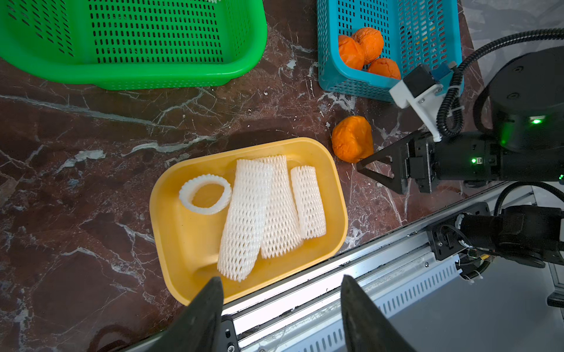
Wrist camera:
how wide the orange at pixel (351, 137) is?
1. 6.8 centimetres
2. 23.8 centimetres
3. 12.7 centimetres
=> 1. 6.8 centimetres
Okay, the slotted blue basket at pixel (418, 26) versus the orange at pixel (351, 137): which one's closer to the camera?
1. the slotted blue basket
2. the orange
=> 2. the orange
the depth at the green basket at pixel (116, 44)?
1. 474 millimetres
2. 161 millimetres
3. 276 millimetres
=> 3. 276 millimetres
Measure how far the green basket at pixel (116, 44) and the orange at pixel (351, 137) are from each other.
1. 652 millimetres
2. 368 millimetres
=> 2. 368 millimetres
